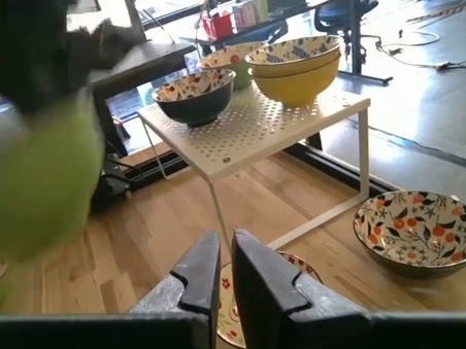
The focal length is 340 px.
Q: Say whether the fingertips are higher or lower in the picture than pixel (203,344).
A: In the picture, the fingertips appear higher than pixel (203,344).
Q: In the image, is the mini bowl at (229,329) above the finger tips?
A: No.
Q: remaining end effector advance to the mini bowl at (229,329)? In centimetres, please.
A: Ignoring sideways offset, the mini bowl at (229,329) is ahead of the fingertips along the gripper's pointing direction by 18.9 centimetres.
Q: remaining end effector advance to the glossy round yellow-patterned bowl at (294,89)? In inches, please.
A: Along the gripper's pointing direction, the glossy round yellow-patterned bowl at (294,89) lies ahead of the fingertips by 13.0 inches.
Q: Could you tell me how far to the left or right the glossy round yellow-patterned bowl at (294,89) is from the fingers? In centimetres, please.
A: The left/right displacement of the glossy round yellow-patterned bowl at (294,89) relative to the tool tip is 11.0 centimetres right.
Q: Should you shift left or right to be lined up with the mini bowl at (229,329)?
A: To line up with the mini bowl at (229,329), the gripper must shift right.
